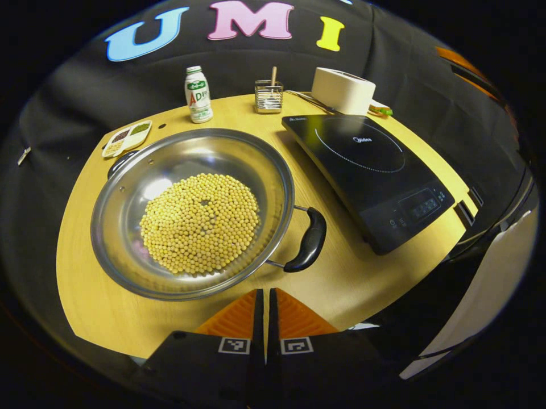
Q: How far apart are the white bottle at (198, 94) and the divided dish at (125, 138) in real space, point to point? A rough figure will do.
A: My estimate is 27 centimetres.
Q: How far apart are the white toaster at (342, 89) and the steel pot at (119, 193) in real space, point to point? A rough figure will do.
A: My estimate is 62 centimetres.
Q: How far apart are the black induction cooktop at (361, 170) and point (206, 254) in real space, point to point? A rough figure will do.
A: My estimate is 27 centimetres.
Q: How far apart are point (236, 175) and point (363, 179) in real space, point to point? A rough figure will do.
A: My estimate is 20 centimetres.
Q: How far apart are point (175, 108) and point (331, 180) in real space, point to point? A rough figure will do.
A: My estimate is 66 centimetres.
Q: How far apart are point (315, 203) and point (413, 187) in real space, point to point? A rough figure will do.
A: My estimate is 19 centimetres.
